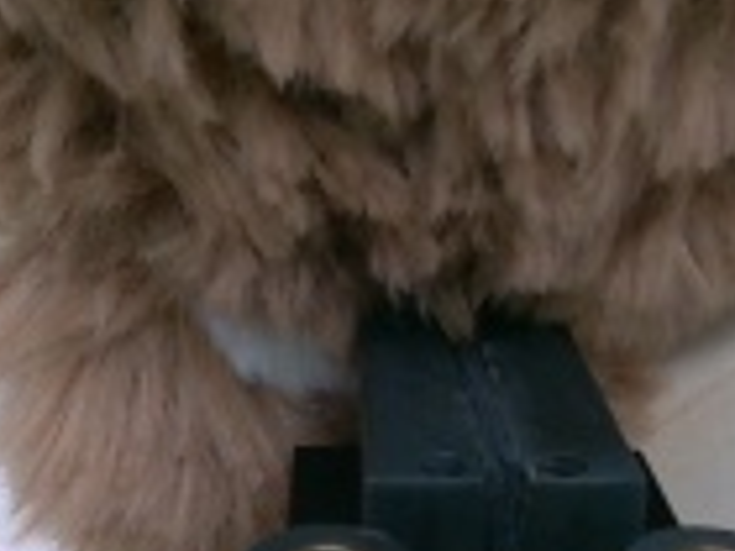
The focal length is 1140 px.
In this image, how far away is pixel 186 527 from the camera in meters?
0.097

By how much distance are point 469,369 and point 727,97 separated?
0.027 m

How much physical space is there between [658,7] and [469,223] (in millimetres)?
21

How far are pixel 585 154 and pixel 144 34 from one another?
3.1 centimetres

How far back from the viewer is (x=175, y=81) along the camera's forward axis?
0.251 ft

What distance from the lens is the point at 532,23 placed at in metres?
0.073

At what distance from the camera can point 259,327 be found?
3.69 inches

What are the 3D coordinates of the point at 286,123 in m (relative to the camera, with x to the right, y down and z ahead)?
(-0.006, -0.010, 0.079)

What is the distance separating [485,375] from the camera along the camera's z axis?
87 millimetres

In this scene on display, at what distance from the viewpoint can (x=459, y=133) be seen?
0.078m

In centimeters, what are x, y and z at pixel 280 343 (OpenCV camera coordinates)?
(-0.7, 0.6, 9.5)

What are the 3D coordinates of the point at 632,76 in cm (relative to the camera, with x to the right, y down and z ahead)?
(1.7, -1.3, 7.4)

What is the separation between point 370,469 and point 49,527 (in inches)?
1.90

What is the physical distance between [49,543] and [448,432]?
0.051m

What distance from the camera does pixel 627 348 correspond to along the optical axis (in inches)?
3.97

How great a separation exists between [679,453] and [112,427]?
0.056 metres

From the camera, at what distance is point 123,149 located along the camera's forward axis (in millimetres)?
84

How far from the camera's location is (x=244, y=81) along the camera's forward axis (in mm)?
78
